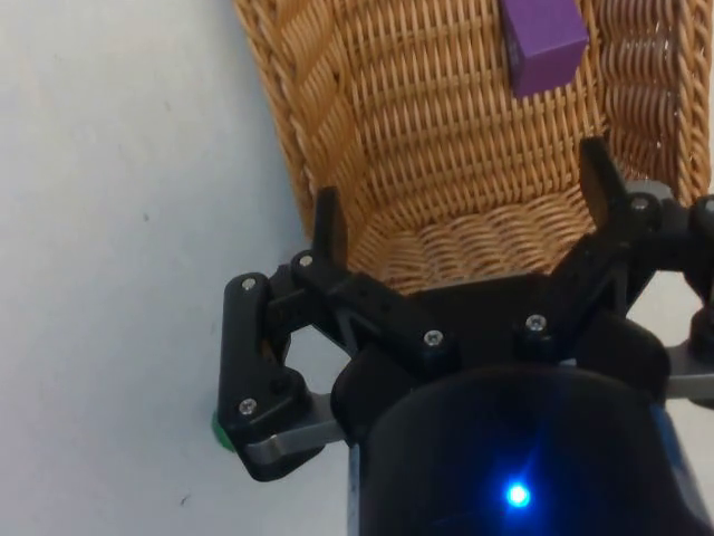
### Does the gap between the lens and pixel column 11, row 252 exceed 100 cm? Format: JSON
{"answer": false}

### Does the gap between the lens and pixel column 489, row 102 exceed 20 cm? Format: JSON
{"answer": true}

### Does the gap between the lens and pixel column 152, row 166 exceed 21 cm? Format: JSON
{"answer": true}

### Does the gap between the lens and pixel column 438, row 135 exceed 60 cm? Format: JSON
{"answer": false}

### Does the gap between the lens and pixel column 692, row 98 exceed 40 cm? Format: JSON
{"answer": false}

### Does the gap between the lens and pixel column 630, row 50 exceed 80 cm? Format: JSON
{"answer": false}

